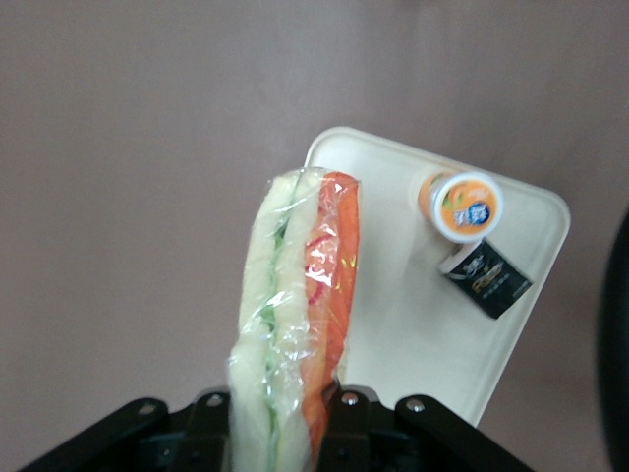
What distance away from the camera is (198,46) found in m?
0.367

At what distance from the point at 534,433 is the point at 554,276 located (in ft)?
0.598

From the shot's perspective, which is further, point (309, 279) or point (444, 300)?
point (444, 300)

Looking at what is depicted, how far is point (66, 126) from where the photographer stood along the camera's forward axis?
0.392 meters

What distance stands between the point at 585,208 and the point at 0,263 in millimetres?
633

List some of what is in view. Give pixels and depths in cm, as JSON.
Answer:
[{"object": "orange-lidded cup", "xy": [457, 206], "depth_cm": 29.4}]

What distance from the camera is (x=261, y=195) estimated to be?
1.284 feet

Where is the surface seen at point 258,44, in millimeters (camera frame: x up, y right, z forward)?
(185, -58, 363)

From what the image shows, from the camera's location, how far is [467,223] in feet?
0.969

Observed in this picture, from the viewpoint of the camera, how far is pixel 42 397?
1.519 feet

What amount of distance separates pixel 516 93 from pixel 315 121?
191 mm

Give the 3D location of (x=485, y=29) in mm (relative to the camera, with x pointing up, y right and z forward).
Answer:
(190, 153, 344)

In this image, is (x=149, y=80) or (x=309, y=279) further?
(x=149, y=80)

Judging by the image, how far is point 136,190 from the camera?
1.315 feet

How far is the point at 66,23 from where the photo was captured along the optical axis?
372mm

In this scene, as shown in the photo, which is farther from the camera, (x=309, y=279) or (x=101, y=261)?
(x=101, y=261)

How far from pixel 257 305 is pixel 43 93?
400 mm

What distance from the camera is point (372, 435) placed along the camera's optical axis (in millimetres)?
84
